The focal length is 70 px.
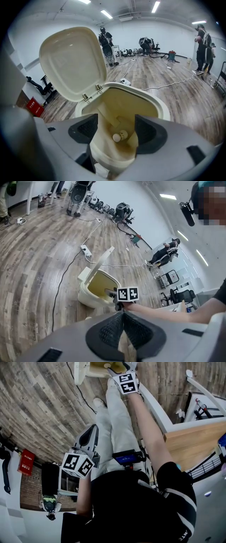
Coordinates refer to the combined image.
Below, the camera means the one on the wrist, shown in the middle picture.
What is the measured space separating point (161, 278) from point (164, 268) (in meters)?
3.009

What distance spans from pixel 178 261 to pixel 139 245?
3540 mm

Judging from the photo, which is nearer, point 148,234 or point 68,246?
point 68,246

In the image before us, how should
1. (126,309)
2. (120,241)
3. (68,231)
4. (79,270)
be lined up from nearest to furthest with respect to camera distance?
1. (126,309)
2. (79,270)
3. (68,231)
4. (120,241)

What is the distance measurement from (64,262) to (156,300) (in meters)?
2.226

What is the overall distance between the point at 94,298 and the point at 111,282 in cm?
21.1

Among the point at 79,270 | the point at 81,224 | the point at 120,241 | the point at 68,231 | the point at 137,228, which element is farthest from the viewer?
the point at 137,228

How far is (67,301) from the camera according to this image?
56.2 cm

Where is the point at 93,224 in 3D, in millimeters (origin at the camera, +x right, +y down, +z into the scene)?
(-566, -1297, 1652)

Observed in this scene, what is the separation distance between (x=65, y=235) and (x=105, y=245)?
2.672 ft

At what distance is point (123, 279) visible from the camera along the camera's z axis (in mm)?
1214

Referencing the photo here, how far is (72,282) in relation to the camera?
692mm

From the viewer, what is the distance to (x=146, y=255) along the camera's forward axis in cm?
326.6

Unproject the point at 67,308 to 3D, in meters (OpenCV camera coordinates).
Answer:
(-0.455, 0.339, 0.527)

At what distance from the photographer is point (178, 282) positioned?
133.68 inches

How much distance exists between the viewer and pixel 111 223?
261.1 centimetres

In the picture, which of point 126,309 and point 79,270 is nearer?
point 126,309

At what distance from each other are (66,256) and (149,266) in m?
2.775

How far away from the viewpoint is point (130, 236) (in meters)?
3.179

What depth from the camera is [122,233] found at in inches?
105.59

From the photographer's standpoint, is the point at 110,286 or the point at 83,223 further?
the point at 83,223

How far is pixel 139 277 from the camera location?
159.8cm

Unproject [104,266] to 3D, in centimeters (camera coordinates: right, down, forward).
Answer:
(-13.8, -8.8, 110.8)
